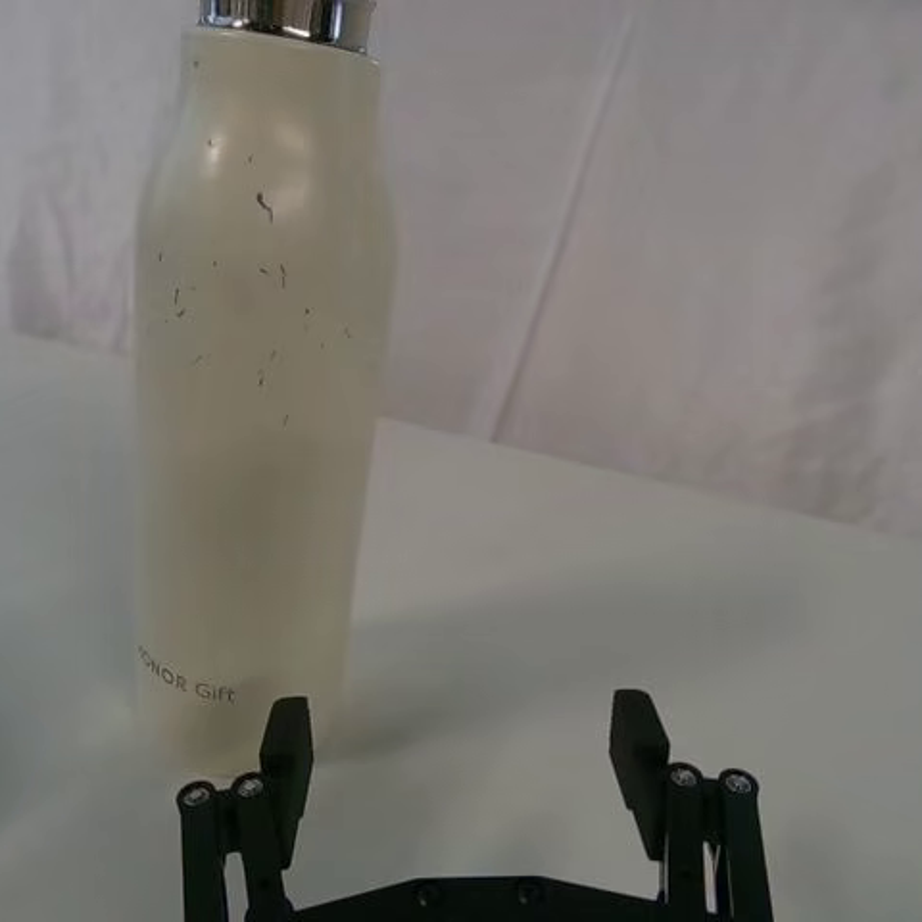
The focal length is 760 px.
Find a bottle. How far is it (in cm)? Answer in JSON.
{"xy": [266, 216], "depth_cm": 16.8}
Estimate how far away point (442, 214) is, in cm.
53.0
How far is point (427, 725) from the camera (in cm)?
27.0
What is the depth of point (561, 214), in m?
0.512
